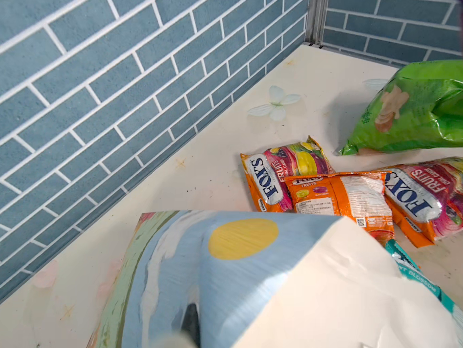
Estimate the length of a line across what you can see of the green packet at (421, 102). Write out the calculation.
Actual size: about 11.8 cm
Endpoints: (419, 62), (425, 148)
Size in the image = sqrt((425 - 419)^2 + (148 - 62)^2) = 86 px
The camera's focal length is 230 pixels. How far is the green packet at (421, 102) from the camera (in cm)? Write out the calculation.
Distance from the camera = focal length * actual size / size in the image = 230 * 11.8 / 86 = 31.6 cm
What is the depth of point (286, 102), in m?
0.520
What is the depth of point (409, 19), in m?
0.484
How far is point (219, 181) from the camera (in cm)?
45.4
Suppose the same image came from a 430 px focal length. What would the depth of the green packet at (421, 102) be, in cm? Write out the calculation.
Distance from the camera = focal length * actual size / size in the image = 430 * 11.8 / 86 = 59.0 cm
